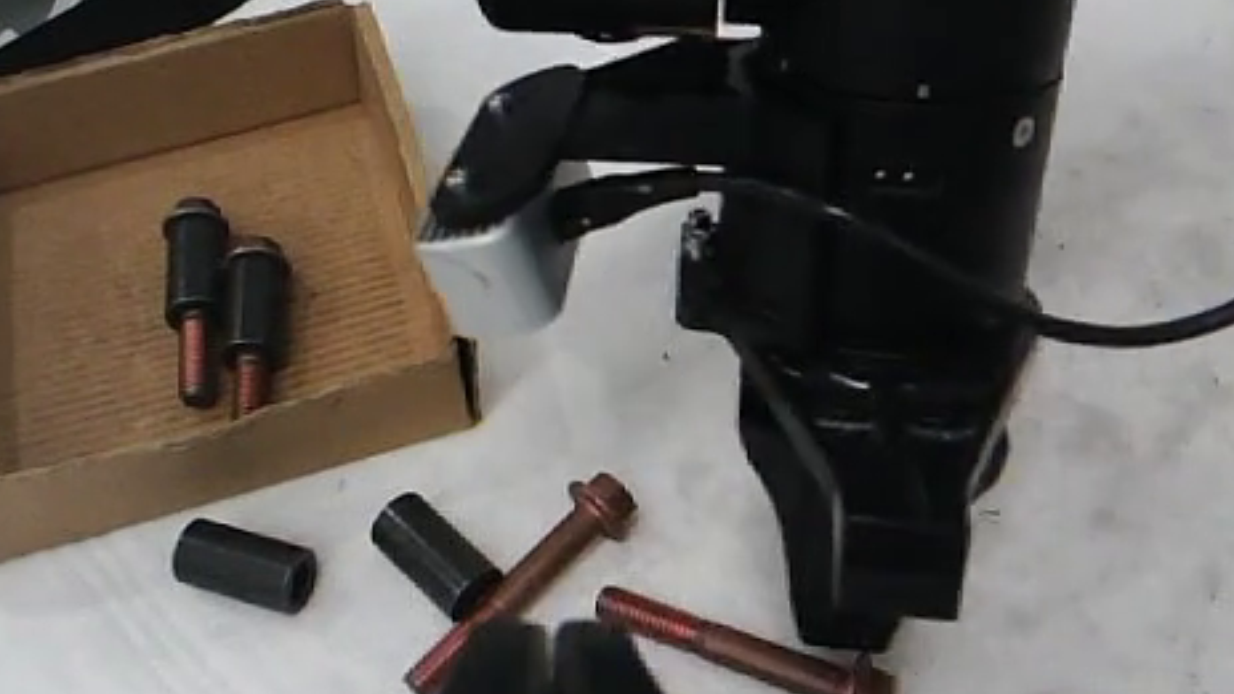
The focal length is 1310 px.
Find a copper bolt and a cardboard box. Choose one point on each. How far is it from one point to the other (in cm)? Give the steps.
Copper bolt: at (605, 506), depth: about 33.8 cm
Cardboard box: at (38, 421), depth: about 38.7 cm
Difference in the image plane: about 16.5 cm
Depth difference = 38.7 - 33.8 = 4.9 cm
Total distance = sqrt(difference in the image plane^2 + depth difference^2) = sqrt(16.5^2 + 4.9^2) = 17.2 cm
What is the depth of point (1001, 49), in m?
0.23
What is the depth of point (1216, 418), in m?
0.35
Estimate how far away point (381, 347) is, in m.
0.39
